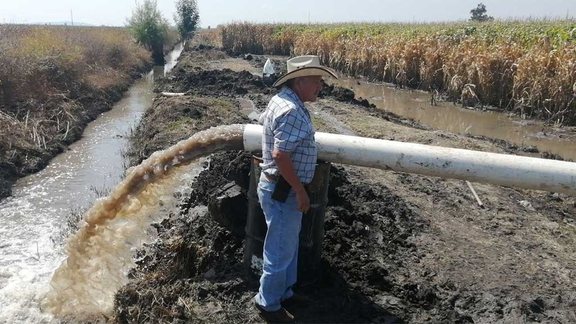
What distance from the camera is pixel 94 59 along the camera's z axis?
1961 centimetres

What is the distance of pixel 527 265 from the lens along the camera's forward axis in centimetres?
427

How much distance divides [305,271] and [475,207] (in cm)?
282

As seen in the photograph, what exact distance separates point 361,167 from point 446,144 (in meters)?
2.32

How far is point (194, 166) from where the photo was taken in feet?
23.8

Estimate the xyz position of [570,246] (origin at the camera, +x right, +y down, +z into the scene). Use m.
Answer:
(3.02, 0.90, 4.75)

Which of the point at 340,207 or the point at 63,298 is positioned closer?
the point at 63,298

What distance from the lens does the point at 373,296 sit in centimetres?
381

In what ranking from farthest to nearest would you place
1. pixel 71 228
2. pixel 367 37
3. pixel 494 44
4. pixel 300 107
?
pixel 367 37 > pixel 494 44 > pixel 71 228 > pixel 300 107

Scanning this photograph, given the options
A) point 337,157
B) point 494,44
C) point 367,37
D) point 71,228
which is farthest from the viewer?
point 367,37

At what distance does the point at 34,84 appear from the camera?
12.2 m

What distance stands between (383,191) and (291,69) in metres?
3.24

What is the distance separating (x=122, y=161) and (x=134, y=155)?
290mm

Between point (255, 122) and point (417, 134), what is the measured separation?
342cm

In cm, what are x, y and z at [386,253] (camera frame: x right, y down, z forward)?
(99, 92, 446)

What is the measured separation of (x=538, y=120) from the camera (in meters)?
12.1

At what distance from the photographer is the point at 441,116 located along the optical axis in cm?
1340

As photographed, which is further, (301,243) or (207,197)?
(207,197)

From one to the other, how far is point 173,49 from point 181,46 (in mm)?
7526

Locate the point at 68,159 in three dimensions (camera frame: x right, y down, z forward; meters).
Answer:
(-4.74, -0.05, 9.62)

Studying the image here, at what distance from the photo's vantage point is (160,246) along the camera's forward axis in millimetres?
4953

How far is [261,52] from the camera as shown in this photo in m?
37.9

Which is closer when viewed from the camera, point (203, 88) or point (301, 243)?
point (301, 243)
